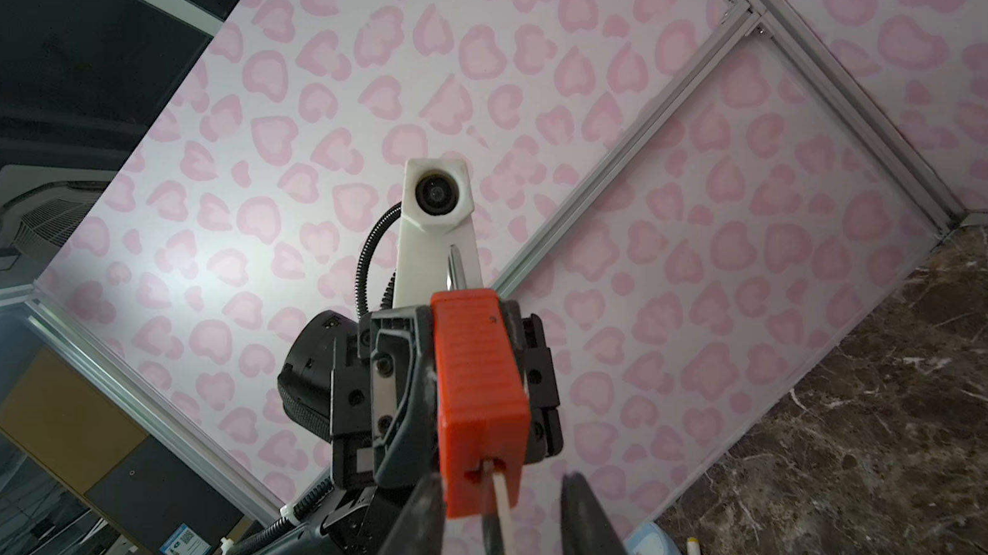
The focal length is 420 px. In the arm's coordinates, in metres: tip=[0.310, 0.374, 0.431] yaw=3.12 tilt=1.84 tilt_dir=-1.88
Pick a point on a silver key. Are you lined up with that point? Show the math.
Silver key: pixel (504, 522)
Where the gripper would land, going straight down: (494, 498)
Gap right in the picture ≈ -0.001 m
Gap up in the picture ≈ -0.004 m
Picture right, in the arm's axes = (cos(yaw), sin(yaw)) = (cos(3.12), sin(3.12)) = (-1.000, 0.022)
Picture up, in the arm's axes = (-sin(yaw), cos(yaw)) = (-0.022, -1.000)
Move = gap right × picture right + gap up × picture up = -0.001 × (-1.000, 0.022) + (-0.004) × (-0.022, -1.000) = (0.001, 0.004) m
New position = tip + move = (0.310, 0.374) + (0.001, 0.004) = (0.311, 0.378) m
Length of the move = √(0.001² + 0.004²) = 0.004 m
Lined up (within 0.02 m)? 0.004 < 0.02, so yes
